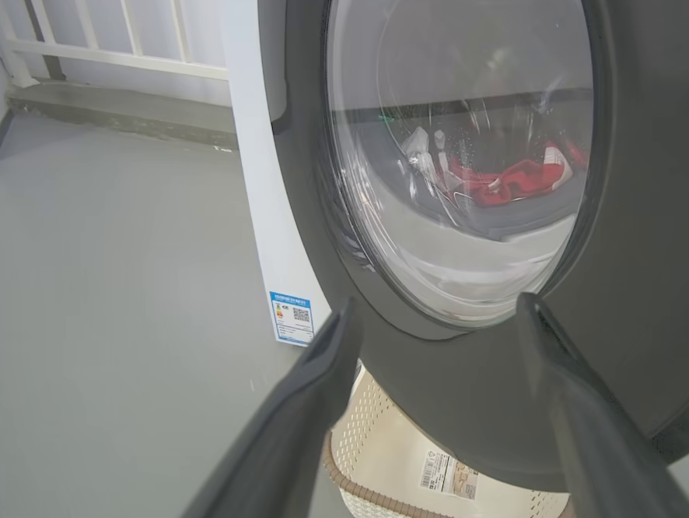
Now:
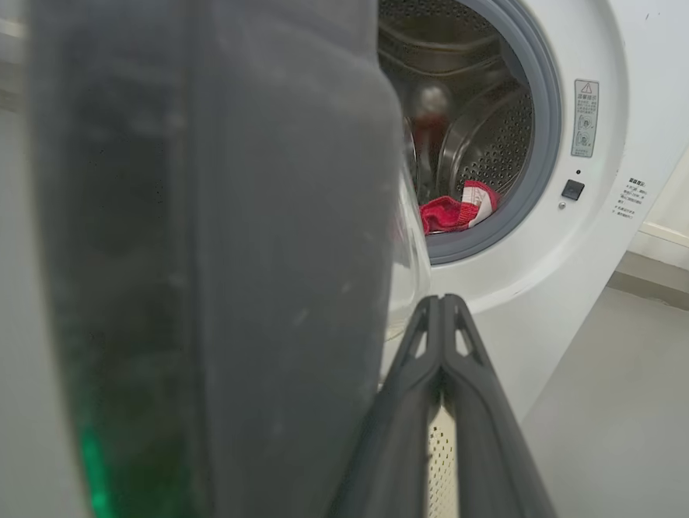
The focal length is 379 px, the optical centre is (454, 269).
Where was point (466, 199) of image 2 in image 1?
[549, 160]
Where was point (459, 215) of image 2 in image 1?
[542, 177]
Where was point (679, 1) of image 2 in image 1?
out of view
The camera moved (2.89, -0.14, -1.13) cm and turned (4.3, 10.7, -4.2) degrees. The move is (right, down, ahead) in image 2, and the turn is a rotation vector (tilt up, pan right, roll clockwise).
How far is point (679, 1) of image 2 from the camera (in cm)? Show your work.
In image 1: out of view, so can't triangulate
Depth ~ 35.1 cm
